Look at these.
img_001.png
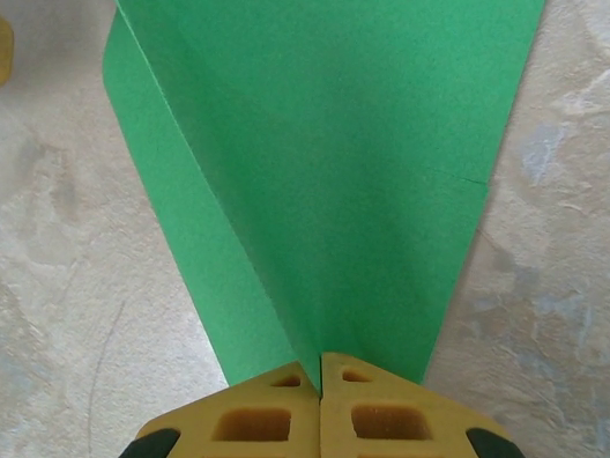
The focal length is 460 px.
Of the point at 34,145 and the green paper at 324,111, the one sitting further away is the point at 34,145.
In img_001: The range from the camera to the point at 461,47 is 8.7 cm.
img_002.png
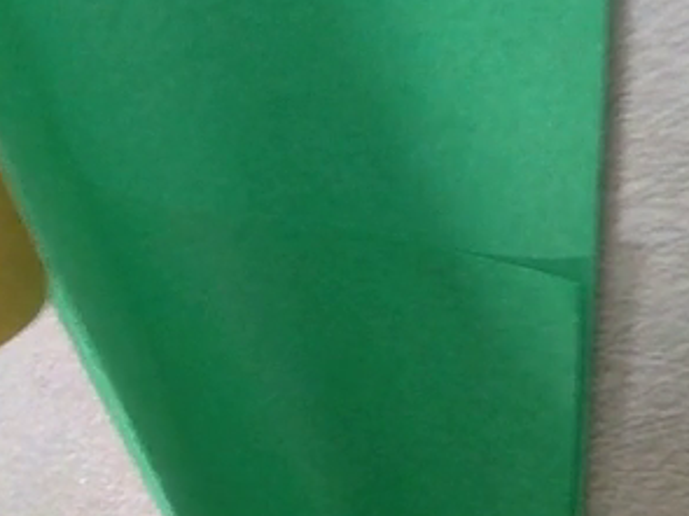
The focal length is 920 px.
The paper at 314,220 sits 8.0 cm from the camera.
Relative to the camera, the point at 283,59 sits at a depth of 7.8 cm.
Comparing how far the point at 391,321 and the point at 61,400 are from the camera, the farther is the point at 61,400.
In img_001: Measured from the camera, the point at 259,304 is 10.3 cm away.
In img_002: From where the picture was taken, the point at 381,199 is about 7.8 cm away.
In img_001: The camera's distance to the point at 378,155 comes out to 9.3 cm.
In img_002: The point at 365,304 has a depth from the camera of 8.1 cm.
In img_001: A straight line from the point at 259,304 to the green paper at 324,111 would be 4.5 cm long.
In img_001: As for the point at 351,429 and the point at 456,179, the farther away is the point at 456,179.
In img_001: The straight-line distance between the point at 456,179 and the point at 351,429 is 5.0 cm.
